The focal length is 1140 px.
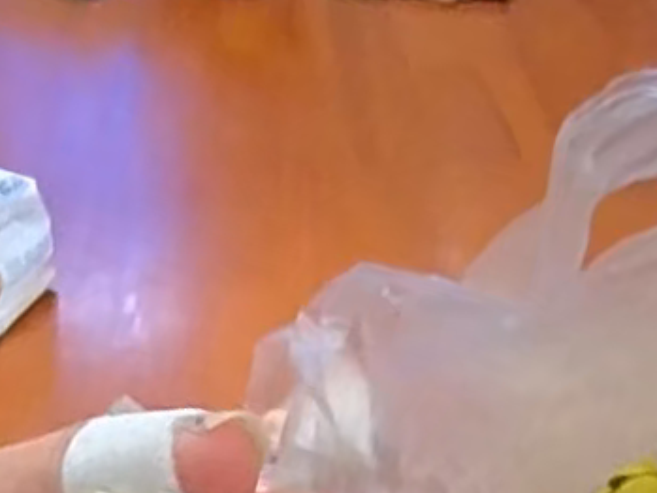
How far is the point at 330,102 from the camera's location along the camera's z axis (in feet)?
2.88

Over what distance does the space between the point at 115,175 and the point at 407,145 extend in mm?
207

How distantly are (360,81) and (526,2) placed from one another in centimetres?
23.8

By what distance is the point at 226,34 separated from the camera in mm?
996

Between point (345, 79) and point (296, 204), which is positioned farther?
point (345, 79)

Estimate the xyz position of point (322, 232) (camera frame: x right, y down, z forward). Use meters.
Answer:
(-0.004, -0.009, 0.723)

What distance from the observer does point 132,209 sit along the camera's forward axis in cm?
73.3

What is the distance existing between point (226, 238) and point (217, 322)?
0.08 m

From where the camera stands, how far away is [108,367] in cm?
61.9

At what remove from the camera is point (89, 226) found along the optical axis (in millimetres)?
709

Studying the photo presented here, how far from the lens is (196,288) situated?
2.217ft

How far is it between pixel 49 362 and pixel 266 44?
17.22 inches

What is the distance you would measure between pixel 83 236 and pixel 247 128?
184 millimetres

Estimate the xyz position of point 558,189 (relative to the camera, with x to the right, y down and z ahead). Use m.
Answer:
(0.063, -0.016, 0.323)

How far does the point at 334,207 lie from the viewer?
0.74m

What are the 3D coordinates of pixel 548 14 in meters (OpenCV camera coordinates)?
(0.198, -0.211, 1.043)

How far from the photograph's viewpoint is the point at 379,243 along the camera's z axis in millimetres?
713

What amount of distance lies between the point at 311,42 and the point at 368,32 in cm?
5.3

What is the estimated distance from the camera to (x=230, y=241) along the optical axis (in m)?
0.71
